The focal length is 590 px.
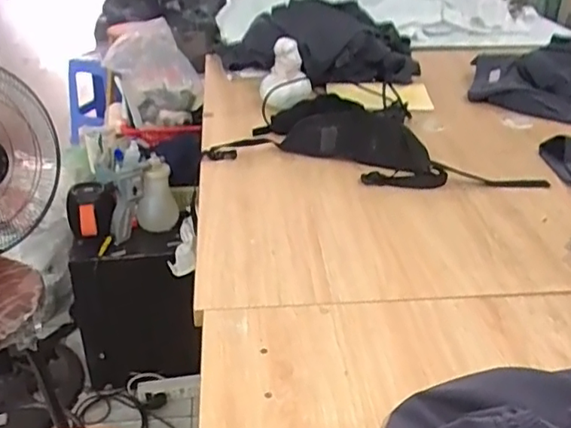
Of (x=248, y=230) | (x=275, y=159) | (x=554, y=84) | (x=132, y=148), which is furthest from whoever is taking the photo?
(x=132, y=148)

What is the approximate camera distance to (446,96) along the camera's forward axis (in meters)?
1.388

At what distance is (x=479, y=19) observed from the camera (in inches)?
73.99

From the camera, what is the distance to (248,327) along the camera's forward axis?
712 mm

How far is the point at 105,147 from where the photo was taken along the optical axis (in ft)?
5.415

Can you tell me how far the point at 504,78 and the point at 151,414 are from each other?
1.218 meters

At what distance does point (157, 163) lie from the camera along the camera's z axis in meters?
1.422

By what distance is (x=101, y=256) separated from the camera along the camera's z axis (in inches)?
55.12

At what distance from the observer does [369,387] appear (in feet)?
2.070

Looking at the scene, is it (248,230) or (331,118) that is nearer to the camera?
(248,230)

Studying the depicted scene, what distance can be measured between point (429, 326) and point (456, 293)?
0.263ft

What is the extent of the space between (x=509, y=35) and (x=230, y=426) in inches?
65.75

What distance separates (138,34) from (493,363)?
1484mm

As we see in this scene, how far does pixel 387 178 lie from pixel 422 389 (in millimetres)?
482

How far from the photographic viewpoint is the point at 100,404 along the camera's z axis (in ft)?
5.150

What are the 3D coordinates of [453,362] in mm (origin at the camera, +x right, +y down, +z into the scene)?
(187, 166, 658)

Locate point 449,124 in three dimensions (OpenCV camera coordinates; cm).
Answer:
(34.9, -19.0, 125.8)

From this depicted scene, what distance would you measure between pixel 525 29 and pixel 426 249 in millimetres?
1345

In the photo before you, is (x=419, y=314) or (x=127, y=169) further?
(x=127, y=169)

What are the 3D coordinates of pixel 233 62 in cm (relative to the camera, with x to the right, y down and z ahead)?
(-13.4, -38.8, 151.1)

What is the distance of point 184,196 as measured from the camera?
60.85 inches

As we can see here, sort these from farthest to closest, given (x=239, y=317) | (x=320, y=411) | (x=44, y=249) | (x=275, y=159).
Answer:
(x=44, y=249) > (x=275, y=159) > (x=239, y=317) > (x=320, y=411)

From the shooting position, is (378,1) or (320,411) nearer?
(320,411)
